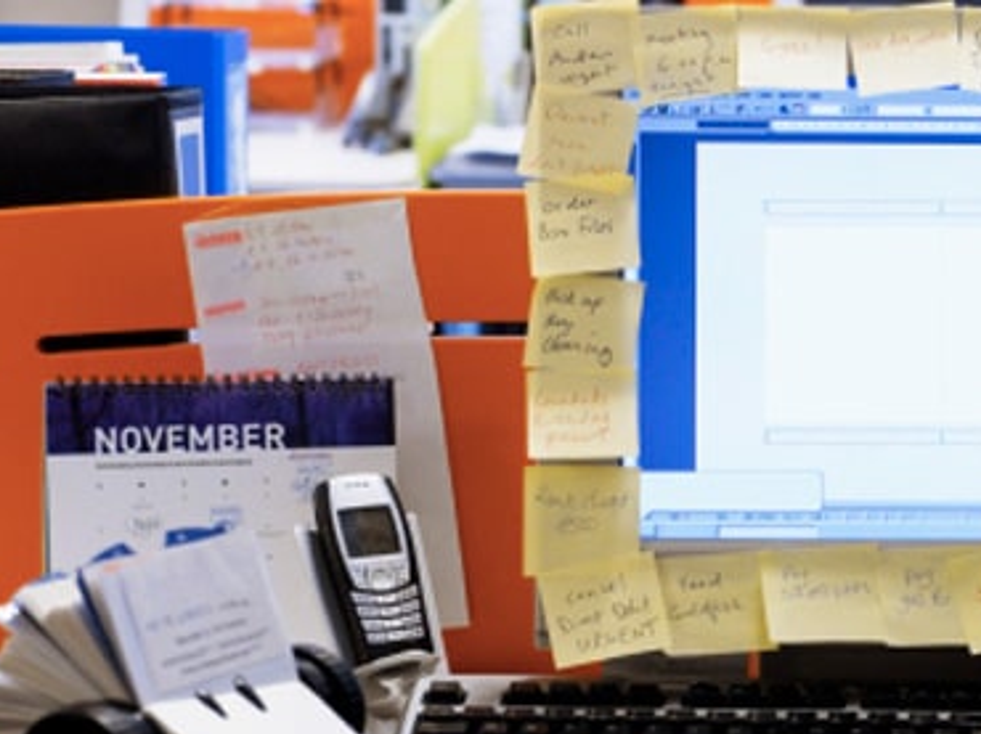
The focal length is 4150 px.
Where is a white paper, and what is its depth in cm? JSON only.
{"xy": [335, 332], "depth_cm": 249.4}
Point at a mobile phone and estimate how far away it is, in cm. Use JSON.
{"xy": [372, 568], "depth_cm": 239.6}
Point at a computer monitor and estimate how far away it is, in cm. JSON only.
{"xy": [937, 321], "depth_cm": 238.8}
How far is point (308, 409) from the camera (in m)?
2.45
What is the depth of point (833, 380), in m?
2.39
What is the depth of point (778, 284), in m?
2.40
